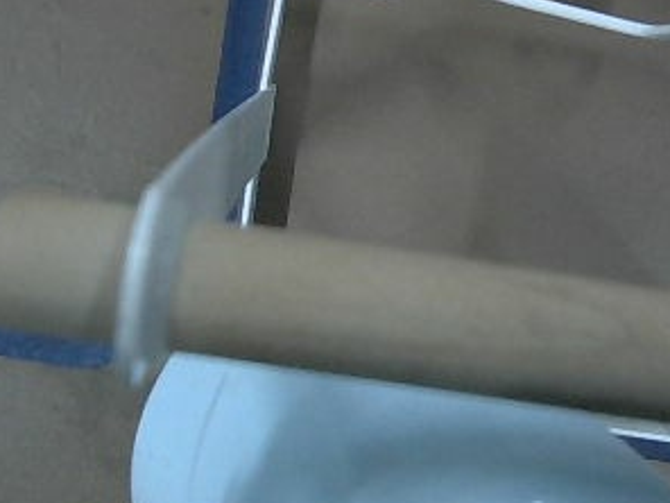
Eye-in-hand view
<question>Judge whether the point at (342, 336) lies more than 6 centimeters away from the camera. Write 1 for yes and 0 for no.</question>
<answer>1</answer>
<question>Could you check if the point at (496, 379) is closer to the camera than 7.1 centimeters? Write 1 for yes and 0 for no.</question>
<answer>0</answer>
<question>Find the distance between the point at (433, 368) and the point at (73, 413). Give it in cm.</question>
<answer>20</answer>
<question>please estimate depth for the point at (406, 200)
Give it in cm.</question>
<answer>27</answer>
